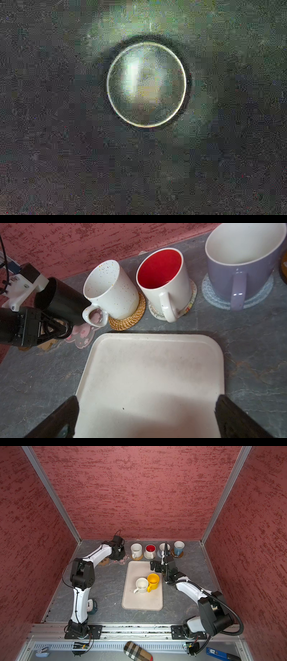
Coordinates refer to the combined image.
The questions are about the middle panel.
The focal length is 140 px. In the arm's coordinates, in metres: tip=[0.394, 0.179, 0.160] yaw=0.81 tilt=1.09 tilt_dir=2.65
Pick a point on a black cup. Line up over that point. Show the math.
Black cup: at (64, 305)
Spot straight below the gripper: (188, 411)
Offset right in the image ≈ -0.220 m
Offset up in the image ≈ 0.194 m
Image right, in the arm's axes = (cos(yaw), sin(yaw)) = (cos(0.81), sin(0.81)) = (0.689, 0.724)
Image up, in the arm's axes = (-sin(yaw), cos(yaw)) = (-0.724, 0.689)
Move = offset right × image right + offset up × image up = -0.220 × (0.689, 0.724) + 0.194 × (-0.724, 0.689) = (-0.292, -0.026) m
Target = tip + move = (0.394, 0.179) + (-0.292, -0.026) = (0.102, 0.153) m
Length of the move = √((-0.292)² + (-0.026)²) = 0.293 m
Lined up already (within 0.02 m)? 0.293 ≥ 0.02, so no
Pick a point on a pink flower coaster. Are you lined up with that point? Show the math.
Pink flower coaster: at (82, 333)
Spot straight below the gripper: (188, 411)
Offset right in the image ≈ -0.257 m
Offset up in the image ≈ 0.180 m
Image right, in the arm's axes = (cos(yaw), sin(yaw)) = (cos(0.81), sin(0.81)) = (0.689, 0.724)
Image up, in the arm's axes = (-sin(yaw), cos(yaw)) = (-0.724, 0.689)
Move = offset right × image right + offset up × image up = -0.257 × (0.689, 0.724) + 0.180 × (-0.724, 0.689) = (-0.307, -0.062) m
Target = tip + move = (0.394, 0.179) + (-0.307, -0.062) = (0.087, 0.117) m
Length of the move = √((-0.307)² + (-0.062)²) = 0.313 m
Lined up (within 0.02 m)? 0.313 ≥ 0.02, so no
